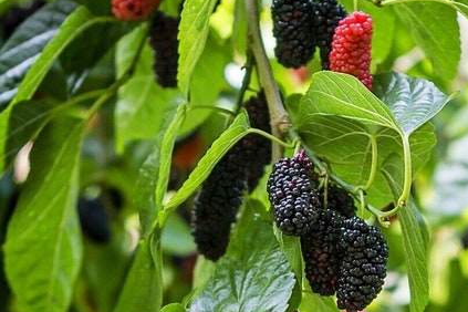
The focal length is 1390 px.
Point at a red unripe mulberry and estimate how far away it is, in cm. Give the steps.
Position in the image: (353, 47)
Edge pixels: (353, 12), (353, 75)
Size in pixels = 75 - 12 = 63 px
Actual size ~ 1.7 cm
Distance = focal length * actual size / size in pixels = 1390 * 1.7 / 63 = 37.5 cm
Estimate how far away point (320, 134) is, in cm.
36.8
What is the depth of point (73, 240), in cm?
49.4
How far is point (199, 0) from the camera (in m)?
0.369
